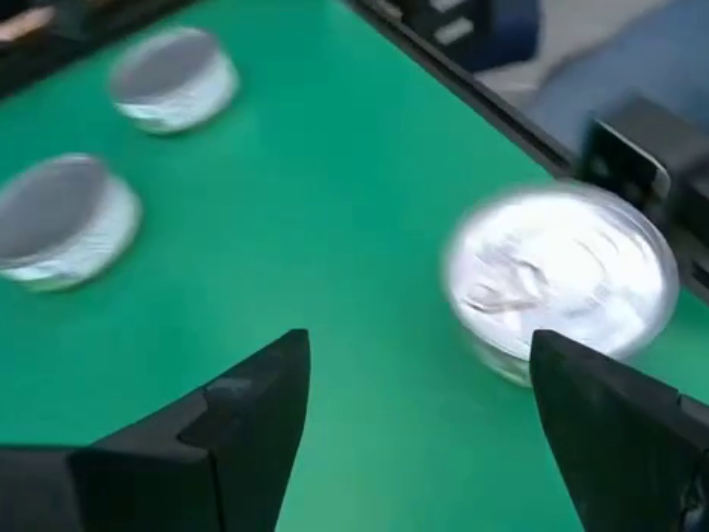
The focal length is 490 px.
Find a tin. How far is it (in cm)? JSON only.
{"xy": [560, 262], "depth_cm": 19.4}
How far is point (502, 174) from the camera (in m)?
0.267
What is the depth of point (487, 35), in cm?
62.7
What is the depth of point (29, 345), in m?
0.270
